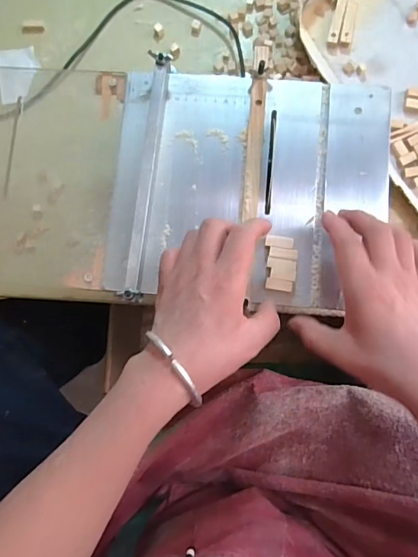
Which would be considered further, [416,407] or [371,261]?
[371,261]

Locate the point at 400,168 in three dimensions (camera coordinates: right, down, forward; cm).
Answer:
(21.8, -12.5, 48.5)

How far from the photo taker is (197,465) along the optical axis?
438mm

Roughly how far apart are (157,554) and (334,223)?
311mm

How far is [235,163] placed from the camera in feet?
1.376

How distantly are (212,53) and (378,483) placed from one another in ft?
1.685

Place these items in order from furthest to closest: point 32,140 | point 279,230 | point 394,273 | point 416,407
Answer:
point 32,140
point 279,230
point 394,273
point 416,407

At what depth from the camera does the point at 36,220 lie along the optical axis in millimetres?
511

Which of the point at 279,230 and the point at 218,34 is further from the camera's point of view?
the point at 218,34

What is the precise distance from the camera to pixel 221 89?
1.410 feet

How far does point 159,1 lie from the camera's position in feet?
1.786

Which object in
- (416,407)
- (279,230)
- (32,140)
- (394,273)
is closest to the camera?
(416,407)

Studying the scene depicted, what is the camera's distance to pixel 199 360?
1.009 feet

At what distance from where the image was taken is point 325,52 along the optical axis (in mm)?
506

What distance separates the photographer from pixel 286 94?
427 mm

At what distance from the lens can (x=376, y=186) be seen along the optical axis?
0.412m

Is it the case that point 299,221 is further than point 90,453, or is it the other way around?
point 299,221

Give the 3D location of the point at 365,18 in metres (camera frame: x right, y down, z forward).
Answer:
(0.185, -0.307, 0.504)

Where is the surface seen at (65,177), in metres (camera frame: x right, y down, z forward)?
(-0.171, -0.121, 0.512)

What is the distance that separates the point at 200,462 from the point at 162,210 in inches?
10.15

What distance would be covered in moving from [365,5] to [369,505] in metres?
0.541

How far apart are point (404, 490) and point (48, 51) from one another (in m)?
0.631

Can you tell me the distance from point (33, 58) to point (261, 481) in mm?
564
